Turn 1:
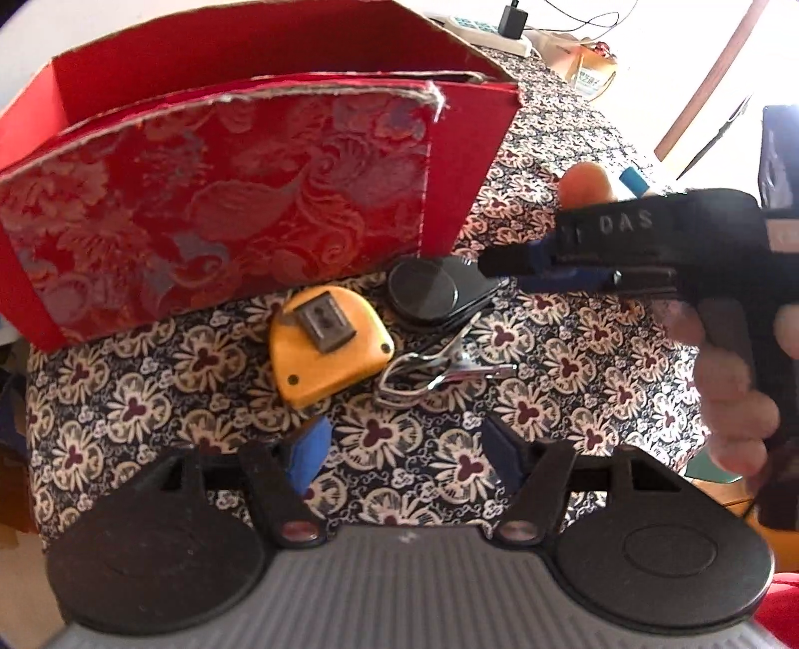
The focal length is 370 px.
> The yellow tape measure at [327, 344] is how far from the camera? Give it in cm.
17.0
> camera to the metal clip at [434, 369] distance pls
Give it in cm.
19.1
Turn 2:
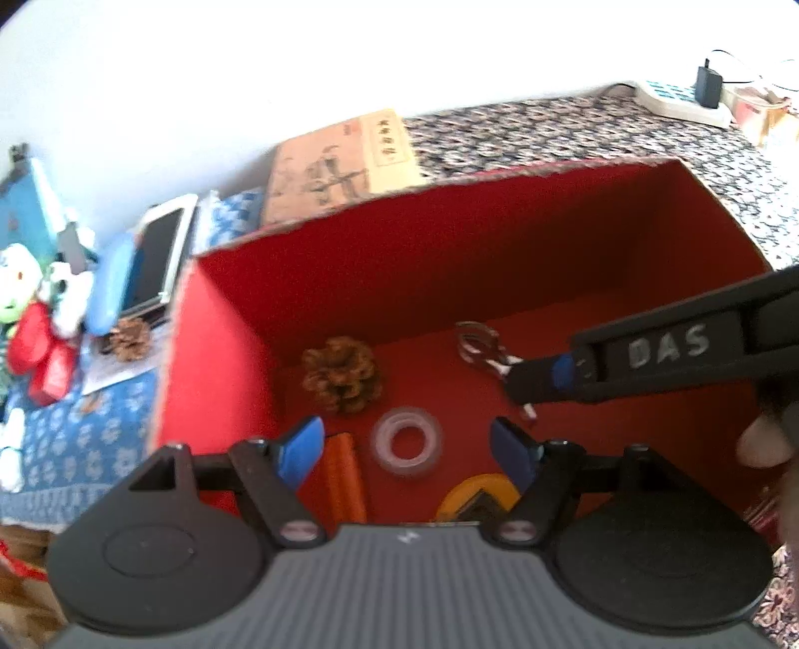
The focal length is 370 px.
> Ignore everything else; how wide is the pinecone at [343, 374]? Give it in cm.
4.7
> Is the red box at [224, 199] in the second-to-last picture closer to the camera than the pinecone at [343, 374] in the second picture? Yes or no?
yes
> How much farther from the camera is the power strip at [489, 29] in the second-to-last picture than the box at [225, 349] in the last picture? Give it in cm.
32.6
